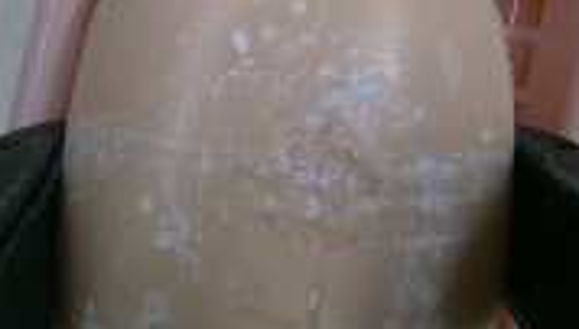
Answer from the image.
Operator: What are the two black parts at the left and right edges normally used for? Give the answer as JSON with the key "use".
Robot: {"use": "gripping and holding things"}
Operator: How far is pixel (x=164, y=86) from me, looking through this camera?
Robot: The depth is 75 millimetres.
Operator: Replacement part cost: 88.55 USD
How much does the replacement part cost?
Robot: The replacement part costs 88.55 USD.
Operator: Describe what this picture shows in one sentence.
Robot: A smooth tan object that looks like a worn bar of soap, marked with white flecks, sits between two black gripper fingers with something pink behind it.
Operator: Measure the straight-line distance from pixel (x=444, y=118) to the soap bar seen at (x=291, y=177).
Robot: Roughly 18 millimetres.
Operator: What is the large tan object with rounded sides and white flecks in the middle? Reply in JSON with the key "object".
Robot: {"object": "what looks like a bar of soap"}
